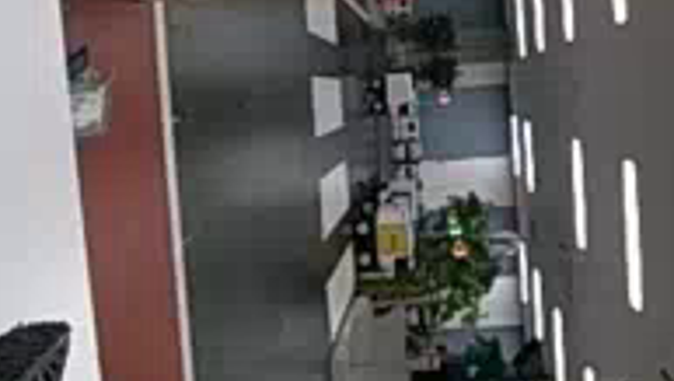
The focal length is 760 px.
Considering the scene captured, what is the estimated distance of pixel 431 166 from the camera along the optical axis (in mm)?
8934

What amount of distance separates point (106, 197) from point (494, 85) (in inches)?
259.85

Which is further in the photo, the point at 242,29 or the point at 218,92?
the point at 242,29

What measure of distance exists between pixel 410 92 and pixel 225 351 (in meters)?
5.575

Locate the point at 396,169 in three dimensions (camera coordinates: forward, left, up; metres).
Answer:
(8.839, -0.705, 0.258)

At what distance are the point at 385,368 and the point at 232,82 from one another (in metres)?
5.045

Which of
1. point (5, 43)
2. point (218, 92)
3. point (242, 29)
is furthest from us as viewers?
point (242, 29)

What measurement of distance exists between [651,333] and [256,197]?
136.71 inches

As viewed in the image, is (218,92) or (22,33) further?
(218,92)

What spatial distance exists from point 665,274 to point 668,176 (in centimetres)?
76.6

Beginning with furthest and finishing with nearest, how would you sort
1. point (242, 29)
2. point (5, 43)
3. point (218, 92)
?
point (242, 29)
point (218, 92)
point (5, 43)

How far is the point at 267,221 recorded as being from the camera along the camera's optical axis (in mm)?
4694

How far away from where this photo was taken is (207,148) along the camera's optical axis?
12.075ft

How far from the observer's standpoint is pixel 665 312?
18.297ft

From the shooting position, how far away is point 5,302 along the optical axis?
0.517 meters

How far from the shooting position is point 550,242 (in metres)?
8.193

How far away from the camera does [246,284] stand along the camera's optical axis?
4154 millimetres

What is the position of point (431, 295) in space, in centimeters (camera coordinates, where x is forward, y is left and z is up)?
(840.0, -104.7, -113.3)

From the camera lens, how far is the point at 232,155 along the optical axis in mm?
4066

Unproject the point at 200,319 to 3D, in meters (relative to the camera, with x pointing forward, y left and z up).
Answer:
(3.440, 0.593, -0.561)

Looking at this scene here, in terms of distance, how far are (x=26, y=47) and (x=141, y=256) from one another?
2512 mm

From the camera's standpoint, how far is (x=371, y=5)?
355.75 inches

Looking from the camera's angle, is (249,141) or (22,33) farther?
(249,141)
